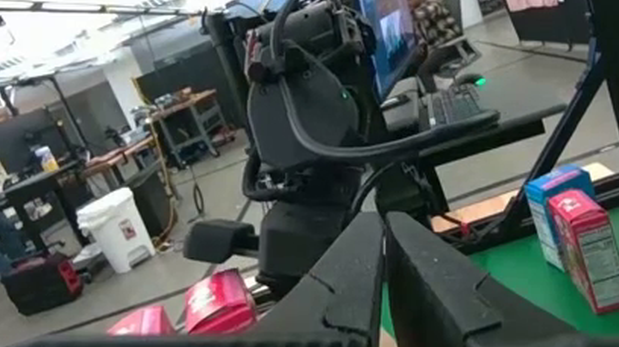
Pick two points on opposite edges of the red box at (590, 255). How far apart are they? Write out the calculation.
Actual span ≈ 14.1 cm
Endpoints: (572, 189), (607, 312)
Span in pixels = √((607 - 572)² + (312 - 189)²) = 128 px
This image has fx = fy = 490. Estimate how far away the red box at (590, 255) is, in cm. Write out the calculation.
Distance from the camera = focal length × actual span / span in pixels = 490 × 14.1 / 128 = 54.0 cm
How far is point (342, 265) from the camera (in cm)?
8.0
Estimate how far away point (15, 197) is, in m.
3.84
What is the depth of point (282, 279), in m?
0.32
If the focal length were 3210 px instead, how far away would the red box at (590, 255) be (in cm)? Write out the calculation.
Distance from the camera = focal length × actual span / span in pixels = 3210 × 14.1 / 128 = 353.6 cm
